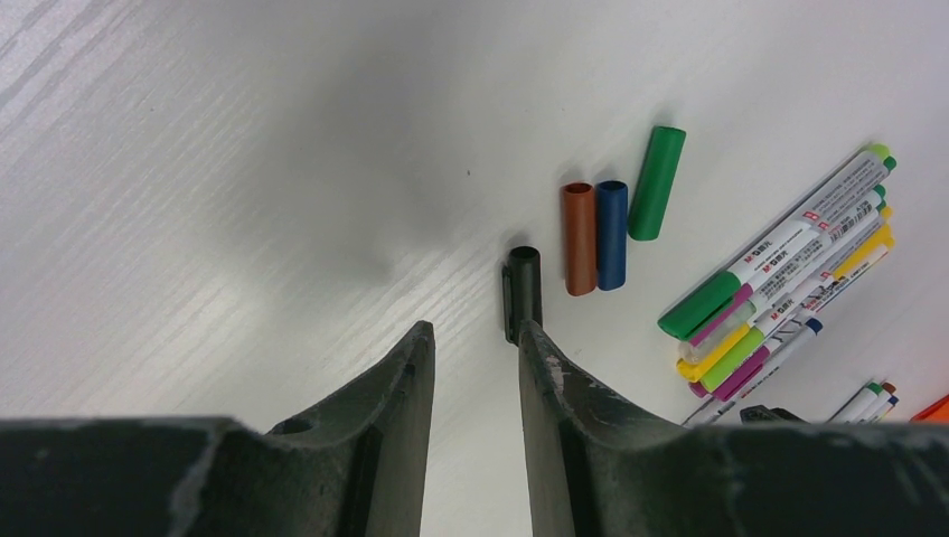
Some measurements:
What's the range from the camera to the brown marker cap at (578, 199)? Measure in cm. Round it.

The brown marker cap at (578, 199) has a depth from the camera of 16 centimeters.

